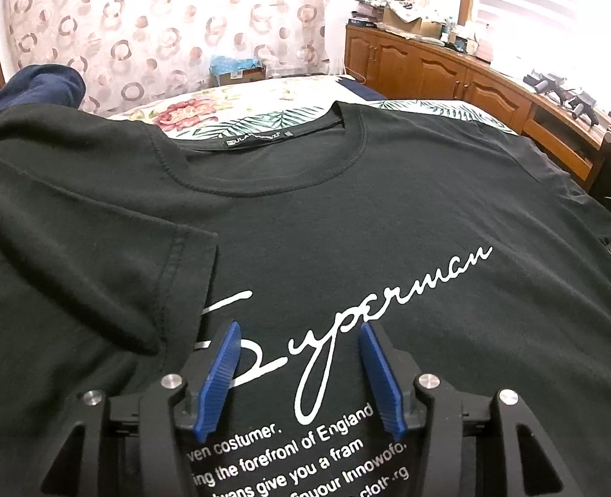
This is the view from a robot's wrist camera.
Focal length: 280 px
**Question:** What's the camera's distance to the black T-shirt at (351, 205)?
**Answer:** 180 mm.

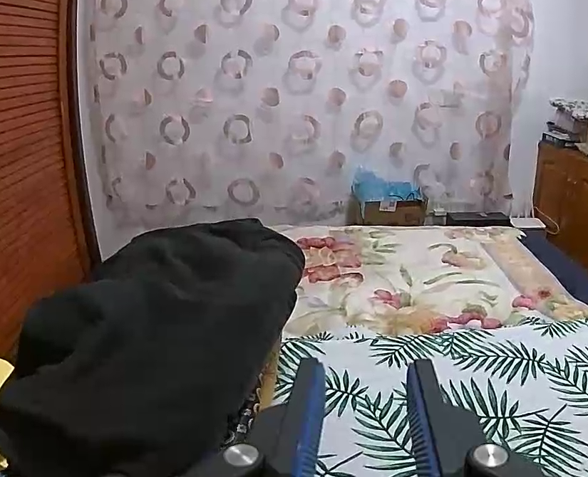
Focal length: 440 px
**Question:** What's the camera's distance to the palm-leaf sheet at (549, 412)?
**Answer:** 333 mm.

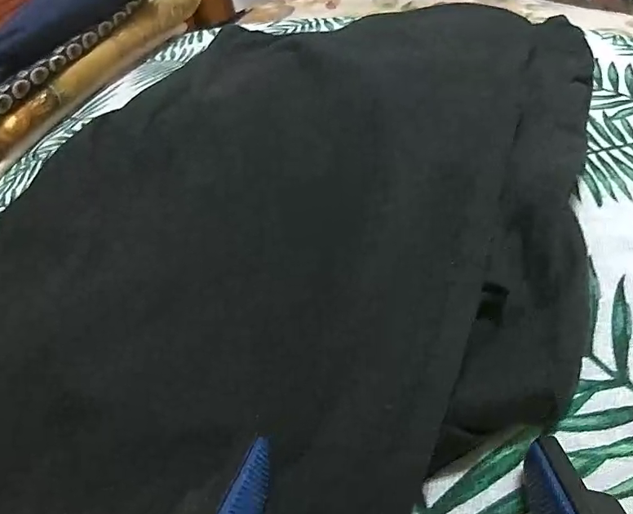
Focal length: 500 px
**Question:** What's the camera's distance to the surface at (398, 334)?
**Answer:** 137 mm.

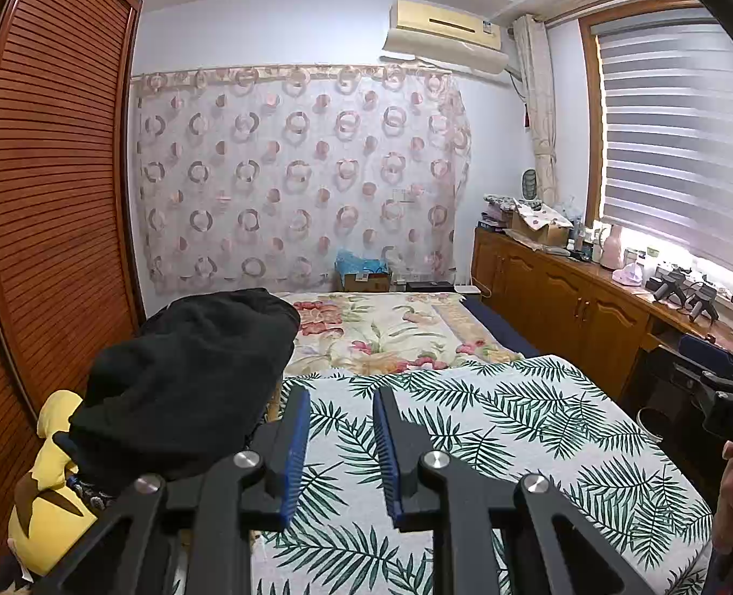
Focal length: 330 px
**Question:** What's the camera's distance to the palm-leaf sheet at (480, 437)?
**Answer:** 370 mm.

